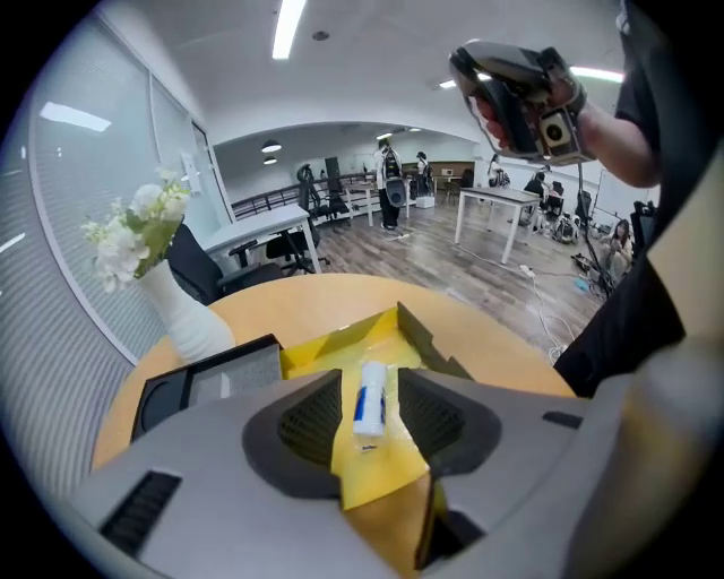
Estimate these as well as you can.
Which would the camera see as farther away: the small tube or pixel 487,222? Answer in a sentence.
The farther one is pixel 487,222.
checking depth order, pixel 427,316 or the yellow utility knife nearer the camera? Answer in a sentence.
This image doesn't seem to have a yellow utility knife in it.
